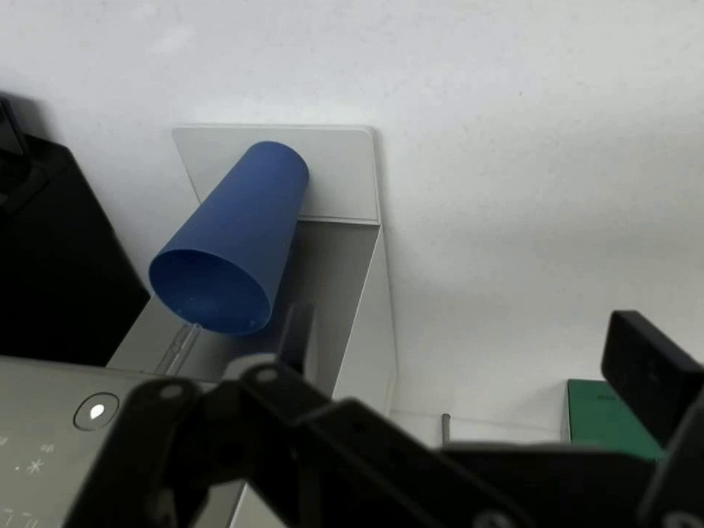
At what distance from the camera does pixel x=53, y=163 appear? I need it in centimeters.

It's about 52.7cm away.

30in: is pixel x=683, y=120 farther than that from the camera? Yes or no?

No.

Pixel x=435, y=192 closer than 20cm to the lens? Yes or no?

No.

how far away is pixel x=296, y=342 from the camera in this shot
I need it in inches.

5.2in from the camera.

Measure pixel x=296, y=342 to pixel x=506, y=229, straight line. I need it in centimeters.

Close to 39.2cm.

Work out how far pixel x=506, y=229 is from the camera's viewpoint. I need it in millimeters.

The camera is 489mm from pixel x=506, y=229.

